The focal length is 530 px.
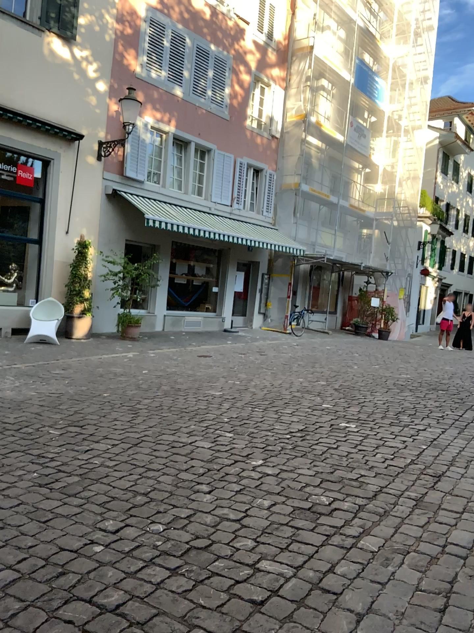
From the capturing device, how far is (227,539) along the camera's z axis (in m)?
2.54

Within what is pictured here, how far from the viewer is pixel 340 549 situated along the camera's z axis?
2455mm

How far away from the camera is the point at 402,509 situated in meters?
2.91

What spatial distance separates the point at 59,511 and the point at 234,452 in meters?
1.37

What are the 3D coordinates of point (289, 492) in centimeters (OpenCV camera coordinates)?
(31, 107, 312)

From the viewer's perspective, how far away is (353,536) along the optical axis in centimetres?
258

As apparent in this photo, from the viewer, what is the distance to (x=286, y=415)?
4855 millimetres

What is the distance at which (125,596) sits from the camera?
81.3 inches

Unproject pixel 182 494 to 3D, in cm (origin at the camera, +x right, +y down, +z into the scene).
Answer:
(-31, 106, 305)

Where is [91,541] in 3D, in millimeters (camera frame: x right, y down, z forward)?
(-678, 1085, 2479)

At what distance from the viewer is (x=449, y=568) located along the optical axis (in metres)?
2.32

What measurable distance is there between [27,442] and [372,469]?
251 cm

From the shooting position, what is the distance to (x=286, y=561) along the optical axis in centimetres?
234

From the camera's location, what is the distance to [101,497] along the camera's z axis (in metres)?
2.98
